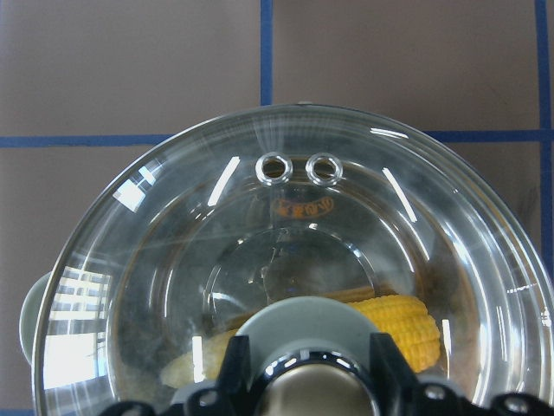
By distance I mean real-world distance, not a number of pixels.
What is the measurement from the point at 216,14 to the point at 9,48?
0.611 ft

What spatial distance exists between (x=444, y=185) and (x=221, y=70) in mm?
221

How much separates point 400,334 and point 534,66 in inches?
10.30

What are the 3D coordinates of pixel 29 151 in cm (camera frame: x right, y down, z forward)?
(-22.0, -4.7, 34.7)

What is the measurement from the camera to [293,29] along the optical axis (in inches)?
13.60

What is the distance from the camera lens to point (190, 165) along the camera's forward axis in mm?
225

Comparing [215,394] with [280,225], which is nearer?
[215,394]

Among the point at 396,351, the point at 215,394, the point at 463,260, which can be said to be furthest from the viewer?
the point at 463,260

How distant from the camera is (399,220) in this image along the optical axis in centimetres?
25.5

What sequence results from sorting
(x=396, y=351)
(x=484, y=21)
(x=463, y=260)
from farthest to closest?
(x=484, y=21), (x=463, y=260), (x=396, y=351)

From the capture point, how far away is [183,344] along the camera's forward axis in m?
0.268

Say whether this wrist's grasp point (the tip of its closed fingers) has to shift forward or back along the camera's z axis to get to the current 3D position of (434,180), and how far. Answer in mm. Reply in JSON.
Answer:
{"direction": "forward", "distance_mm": 53}

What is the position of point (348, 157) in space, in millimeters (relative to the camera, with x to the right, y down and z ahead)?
(38, -28, 231)

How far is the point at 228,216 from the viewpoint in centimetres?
27.0

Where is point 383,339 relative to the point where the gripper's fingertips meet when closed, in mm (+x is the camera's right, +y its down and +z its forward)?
(26, -11, -12)

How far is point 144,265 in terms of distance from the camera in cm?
24.4

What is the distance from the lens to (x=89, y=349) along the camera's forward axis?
0.710 feet

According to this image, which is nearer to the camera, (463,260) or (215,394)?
(215,394)

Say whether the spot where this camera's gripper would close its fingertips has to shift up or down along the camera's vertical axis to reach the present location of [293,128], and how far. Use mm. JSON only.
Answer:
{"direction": "up", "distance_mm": 102}

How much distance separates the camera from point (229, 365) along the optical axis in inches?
5.12

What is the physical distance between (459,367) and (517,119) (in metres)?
0.216

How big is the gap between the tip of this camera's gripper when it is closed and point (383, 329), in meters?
0.100

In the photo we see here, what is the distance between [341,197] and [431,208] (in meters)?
0.058

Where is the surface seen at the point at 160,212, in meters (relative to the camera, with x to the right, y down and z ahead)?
(-0.072, 0.004, 0.237)

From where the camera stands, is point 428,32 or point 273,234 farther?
point 428,32

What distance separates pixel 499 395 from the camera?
0.106 metres

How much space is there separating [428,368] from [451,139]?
0.190 meters
